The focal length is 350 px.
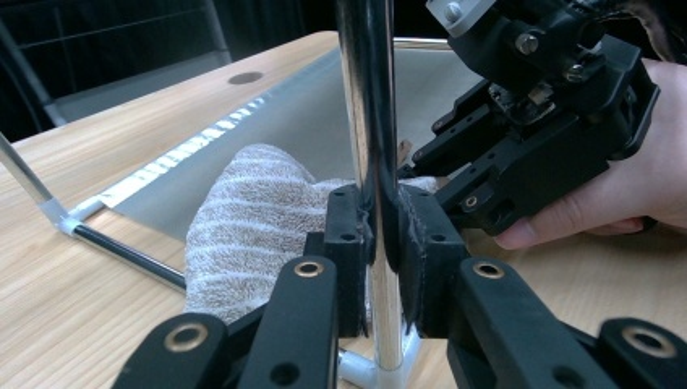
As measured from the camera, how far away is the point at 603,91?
124 mm

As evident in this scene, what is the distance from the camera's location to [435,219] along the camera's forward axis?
0.085 m

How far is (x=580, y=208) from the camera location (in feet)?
0.493

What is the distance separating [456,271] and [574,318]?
0.135 metres

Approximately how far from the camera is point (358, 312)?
8.1 centimetres

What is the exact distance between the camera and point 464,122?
194mm

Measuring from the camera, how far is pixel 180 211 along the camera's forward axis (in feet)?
0.869

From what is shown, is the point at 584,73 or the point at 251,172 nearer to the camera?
the point at 584,73

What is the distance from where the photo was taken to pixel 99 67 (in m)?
1.524

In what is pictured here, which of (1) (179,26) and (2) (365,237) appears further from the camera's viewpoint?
(1) (179,26)

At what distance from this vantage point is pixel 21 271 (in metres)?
0.230

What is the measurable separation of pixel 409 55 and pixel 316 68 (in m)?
0.137

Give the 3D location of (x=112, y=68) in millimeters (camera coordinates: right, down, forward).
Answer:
(-1041, -568, 1568)

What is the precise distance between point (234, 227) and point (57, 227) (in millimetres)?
190

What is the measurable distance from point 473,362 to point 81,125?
0.515m

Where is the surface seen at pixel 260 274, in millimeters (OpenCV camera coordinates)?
(-37, 35, 156)

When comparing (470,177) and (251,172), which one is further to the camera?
(251,172)

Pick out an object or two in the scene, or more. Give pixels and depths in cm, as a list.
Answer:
- upright post (368, 122): 8.0 cm
